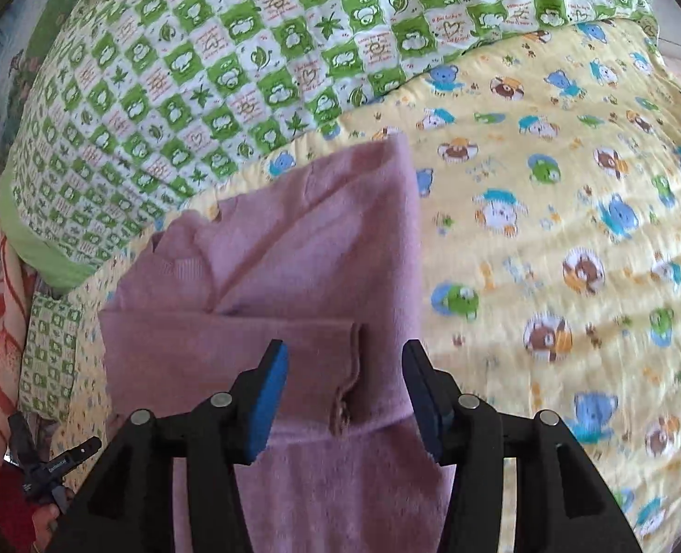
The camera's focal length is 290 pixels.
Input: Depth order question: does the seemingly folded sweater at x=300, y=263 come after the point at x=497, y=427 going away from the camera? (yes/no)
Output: Yes
